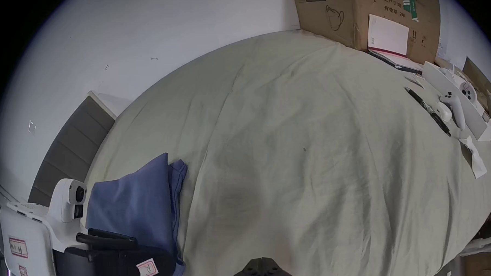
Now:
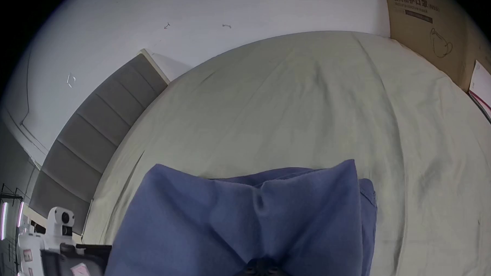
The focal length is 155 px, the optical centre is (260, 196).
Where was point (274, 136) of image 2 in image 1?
[156, 152]
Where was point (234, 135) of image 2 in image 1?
[141, 157]
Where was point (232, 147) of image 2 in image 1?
[140, 164]
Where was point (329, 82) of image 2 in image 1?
[196, 101]
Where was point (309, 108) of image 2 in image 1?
[175, 128]
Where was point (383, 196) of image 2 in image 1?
[193, 164]
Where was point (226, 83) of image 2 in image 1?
[146, 119]
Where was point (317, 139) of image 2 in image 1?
[172, 147]
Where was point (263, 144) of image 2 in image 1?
[151, 158]
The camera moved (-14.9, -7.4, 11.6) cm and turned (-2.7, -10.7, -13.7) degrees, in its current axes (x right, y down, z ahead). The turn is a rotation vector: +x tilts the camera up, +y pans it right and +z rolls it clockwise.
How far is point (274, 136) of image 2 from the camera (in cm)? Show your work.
In image 1: (156, 152)
Lens distortion: too large to triangulate
Depth by eye ~ 17.4 cm
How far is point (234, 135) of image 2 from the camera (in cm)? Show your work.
In image 1: (141, 157)
Lens distortion: too large to triangulate
Depth by eye ~ 20.1 cm
